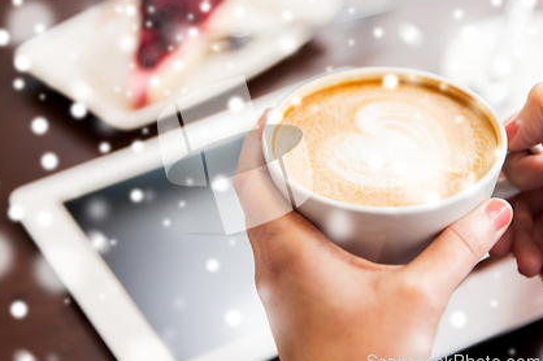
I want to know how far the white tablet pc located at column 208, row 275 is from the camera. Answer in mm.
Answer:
about 280 millimetres
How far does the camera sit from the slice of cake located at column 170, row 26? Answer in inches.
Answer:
about 15.1 inches
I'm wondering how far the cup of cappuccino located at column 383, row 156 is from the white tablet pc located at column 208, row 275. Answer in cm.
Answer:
about 10.2 centimetres
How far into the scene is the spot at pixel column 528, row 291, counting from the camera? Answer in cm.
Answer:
about 27.4 centimetres
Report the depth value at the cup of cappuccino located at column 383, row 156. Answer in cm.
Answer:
about 24.0 centimetres
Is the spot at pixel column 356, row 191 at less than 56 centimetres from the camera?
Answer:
yes
